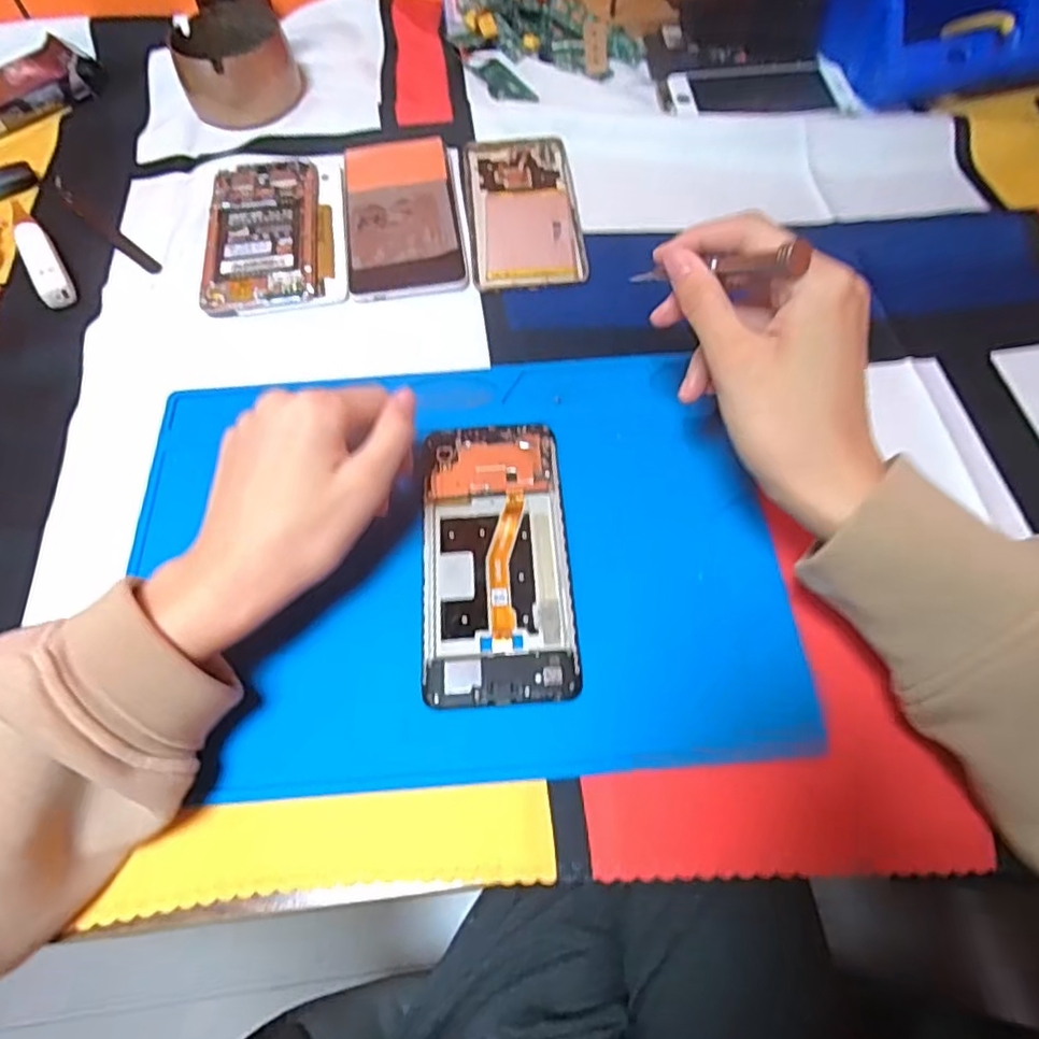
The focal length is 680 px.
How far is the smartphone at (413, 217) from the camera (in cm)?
46.3
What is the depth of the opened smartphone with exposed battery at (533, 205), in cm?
47.0
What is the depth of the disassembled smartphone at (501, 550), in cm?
33.7
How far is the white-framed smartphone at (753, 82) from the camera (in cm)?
52.2
